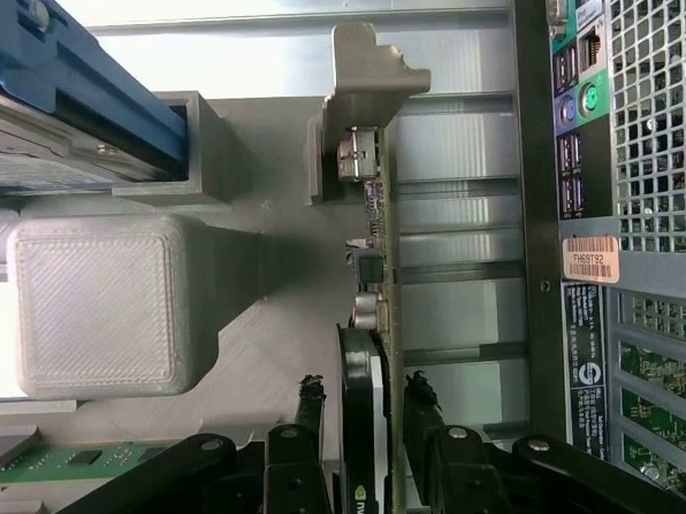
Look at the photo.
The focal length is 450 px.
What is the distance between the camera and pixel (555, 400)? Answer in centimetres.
20.4 cm.
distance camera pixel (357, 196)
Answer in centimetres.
20.6 cm.
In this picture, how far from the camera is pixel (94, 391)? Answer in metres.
0.068 m.
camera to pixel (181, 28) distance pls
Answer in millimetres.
209 mm.
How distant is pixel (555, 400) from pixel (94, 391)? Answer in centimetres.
19.6 cm.
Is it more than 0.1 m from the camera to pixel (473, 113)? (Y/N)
Y.
